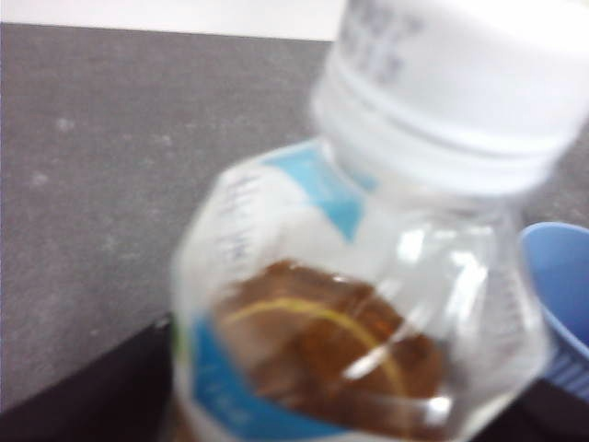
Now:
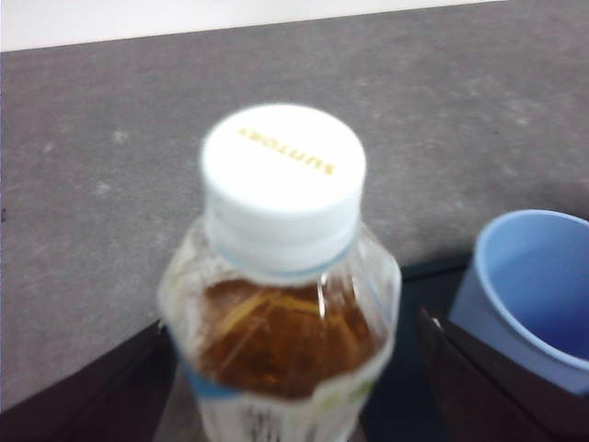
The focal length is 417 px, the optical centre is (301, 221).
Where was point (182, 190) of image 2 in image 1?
[139, 189]
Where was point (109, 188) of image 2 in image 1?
[47, 179]
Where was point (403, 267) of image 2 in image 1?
hidden
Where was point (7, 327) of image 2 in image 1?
out of view
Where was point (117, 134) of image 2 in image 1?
[61, 122]
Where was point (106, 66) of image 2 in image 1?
[51, 51]
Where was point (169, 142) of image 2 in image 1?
[124, 137]
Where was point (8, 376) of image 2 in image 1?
out of view
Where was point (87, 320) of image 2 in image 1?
[10, 337]
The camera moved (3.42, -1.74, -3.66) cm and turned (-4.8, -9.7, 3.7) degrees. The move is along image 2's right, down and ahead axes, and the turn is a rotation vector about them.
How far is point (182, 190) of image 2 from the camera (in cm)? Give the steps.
In image 1: (139, 189)
Lens distortion: small
Without the rotation = (139, 189) rotated by (4.8, 9.7, -3.7) degrees = (212, 164)
Disparity in x = 212 - 182 = 30 px
Pixels from centre = 212 - 301 = -89 px
Depth = (focal length * move right - pixels from centre * move ahead) / disparity = (417 * 3.42 - (-89) * (-3.66)) / 30 = (1426.14 - 325.74) / 30 = 1100.4 / 30 = 36.7 cm
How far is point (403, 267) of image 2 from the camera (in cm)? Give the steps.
In image 1: hidden, so can't triangulate
Estimated depth ~ 31.3 cm
